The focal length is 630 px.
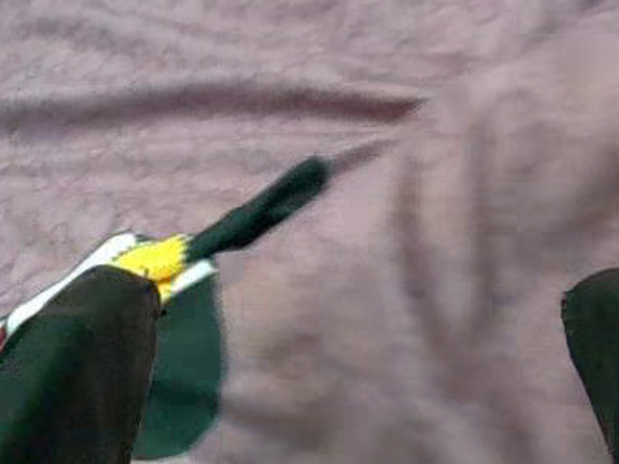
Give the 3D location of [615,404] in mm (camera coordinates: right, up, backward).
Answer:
(44, -25, -90)

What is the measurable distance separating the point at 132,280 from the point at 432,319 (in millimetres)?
66

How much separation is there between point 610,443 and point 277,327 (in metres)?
0.072

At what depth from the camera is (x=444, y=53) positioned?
0.705 ft

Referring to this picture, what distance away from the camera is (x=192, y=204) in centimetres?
21.8

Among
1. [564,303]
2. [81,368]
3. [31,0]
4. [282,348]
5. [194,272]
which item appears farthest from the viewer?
[31,0]

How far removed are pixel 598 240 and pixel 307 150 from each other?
0.349 feet

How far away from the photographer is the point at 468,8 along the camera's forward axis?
0.225 m

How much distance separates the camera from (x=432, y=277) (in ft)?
0.451

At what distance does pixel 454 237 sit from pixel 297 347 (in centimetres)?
4.2

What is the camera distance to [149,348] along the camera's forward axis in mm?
98

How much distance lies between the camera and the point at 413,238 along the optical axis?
141 mm

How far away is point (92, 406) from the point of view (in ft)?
0.237

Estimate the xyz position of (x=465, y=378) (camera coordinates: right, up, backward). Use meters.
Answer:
(0.032, -0.030, -0.127)

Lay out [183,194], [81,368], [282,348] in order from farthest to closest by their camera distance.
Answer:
[183,194]
[282,348]
[81,368]

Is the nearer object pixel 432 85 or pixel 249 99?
pixel 432 85

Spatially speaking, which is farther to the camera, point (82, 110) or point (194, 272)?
point (82, 110)

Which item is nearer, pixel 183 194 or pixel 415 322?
pixel 415 322

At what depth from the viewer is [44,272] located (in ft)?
0.739

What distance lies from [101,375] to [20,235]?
193 mm

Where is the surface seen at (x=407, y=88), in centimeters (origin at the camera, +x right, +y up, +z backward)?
(3.3, 4.7, -21.0)

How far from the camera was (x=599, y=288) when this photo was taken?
0.096 m

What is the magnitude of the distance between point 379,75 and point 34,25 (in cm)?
23.1
